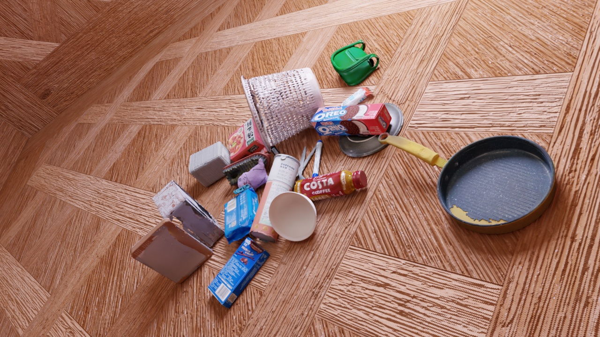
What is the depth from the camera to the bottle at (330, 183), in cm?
100.8
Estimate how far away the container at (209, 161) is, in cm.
135.4
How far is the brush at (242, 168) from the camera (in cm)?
125.6
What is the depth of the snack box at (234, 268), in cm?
103.2
